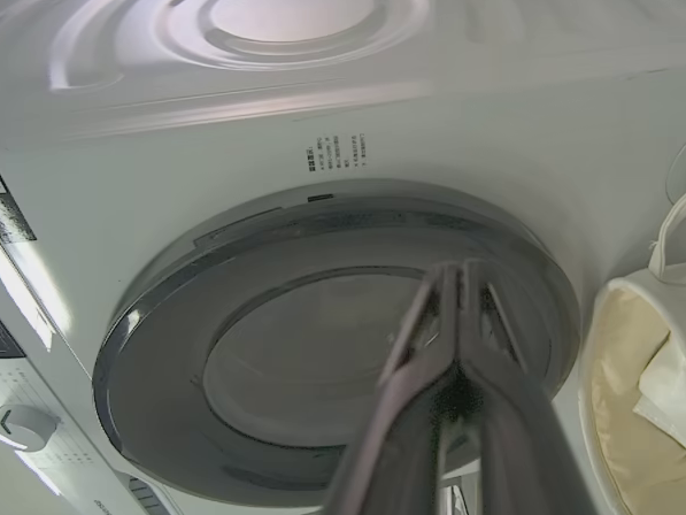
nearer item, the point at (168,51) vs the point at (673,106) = the point at (673,106)
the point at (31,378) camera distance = 56.5 cm
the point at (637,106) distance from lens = 42.6 cm
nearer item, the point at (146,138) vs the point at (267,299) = the point at (146,138)
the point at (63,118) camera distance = 44.8 cm
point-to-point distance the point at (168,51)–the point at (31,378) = 31.2 cm
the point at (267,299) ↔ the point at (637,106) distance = 35.9 cm
